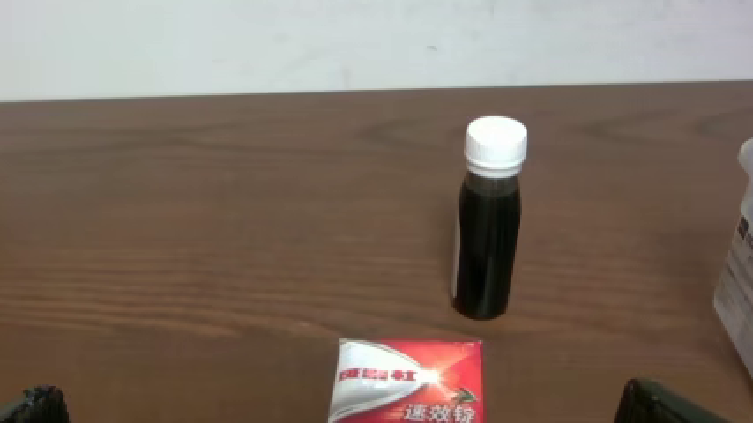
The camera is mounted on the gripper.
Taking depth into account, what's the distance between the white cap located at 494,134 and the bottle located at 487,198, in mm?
34 millimetres.
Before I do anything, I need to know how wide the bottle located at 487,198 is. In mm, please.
31 millimetres.
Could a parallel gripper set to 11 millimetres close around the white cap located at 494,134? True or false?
False.
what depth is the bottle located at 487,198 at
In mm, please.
289 millimetres.
